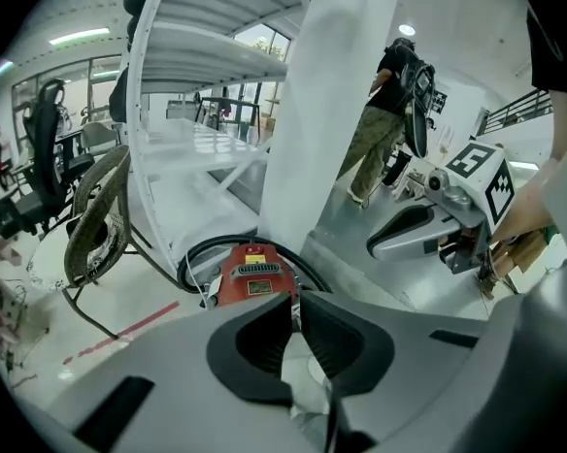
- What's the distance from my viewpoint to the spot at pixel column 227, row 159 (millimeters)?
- 544 millimeters, roughly.
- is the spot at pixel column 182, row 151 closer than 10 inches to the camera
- No
